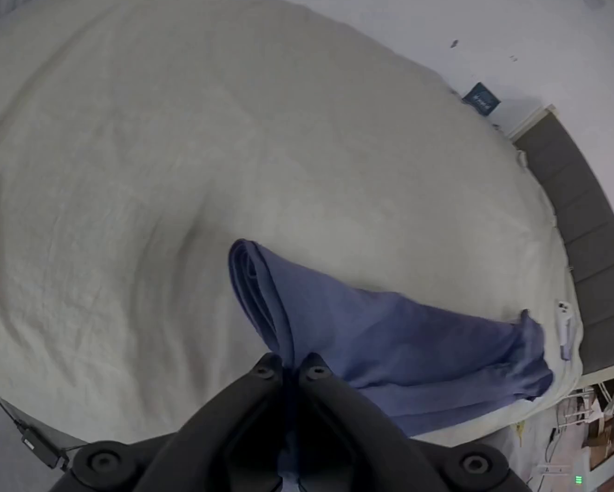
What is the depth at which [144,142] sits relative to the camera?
0.758 ft

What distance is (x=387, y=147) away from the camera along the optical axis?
409mm

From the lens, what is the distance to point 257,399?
7.5 cm

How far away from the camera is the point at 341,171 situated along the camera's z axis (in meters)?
0.33

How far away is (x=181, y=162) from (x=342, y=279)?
20.8 cm

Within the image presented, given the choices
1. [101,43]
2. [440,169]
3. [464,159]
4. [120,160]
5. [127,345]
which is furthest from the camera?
[464,159]

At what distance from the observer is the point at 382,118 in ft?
1.46

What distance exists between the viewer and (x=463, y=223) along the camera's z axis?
43.2cm

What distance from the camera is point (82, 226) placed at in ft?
0.58

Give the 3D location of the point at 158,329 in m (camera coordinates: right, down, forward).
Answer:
(-0.117, 0.068, 0.181)

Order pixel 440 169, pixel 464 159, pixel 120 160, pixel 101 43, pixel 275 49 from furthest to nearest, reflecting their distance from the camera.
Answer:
pixel 464 159 > pixel 440 169 > pixel 275 49 > pixel 101 43 > pixel 120 160

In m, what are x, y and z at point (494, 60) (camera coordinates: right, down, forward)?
(0.839, -0.801, 0.769)

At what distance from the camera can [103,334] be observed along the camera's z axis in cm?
15.9

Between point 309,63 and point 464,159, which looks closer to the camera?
point 309,63

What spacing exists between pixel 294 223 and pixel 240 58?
12.20 inches

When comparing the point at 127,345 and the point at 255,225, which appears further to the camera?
the point at 255,225

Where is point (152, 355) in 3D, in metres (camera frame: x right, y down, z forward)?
(-0.120, 0.087, 0.172)

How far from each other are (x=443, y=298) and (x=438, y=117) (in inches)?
20.36

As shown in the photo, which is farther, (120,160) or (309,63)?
(309,63)

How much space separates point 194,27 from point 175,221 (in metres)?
0.41

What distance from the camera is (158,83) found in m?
0.27

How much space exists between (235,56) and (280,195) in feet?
0.91

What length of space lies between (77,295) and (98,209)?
80mm
